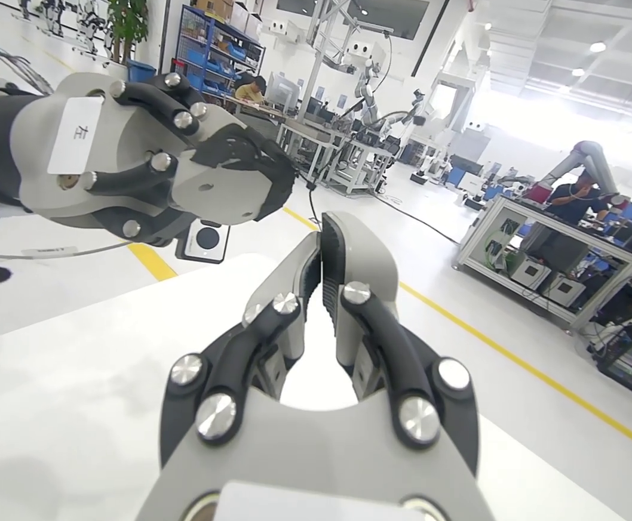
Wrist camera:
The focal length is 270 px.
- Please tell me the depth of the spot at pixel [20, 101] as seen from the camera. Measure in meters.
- 0.120 meters
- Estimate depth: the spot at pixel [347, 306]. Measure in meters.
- 0.085 meters
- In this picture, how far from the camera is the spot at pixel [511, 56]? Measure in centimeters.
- 479.2 centimeters
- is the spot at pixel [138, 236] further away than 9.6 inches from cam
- no
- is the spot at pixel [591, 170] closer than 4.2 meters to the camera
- yes
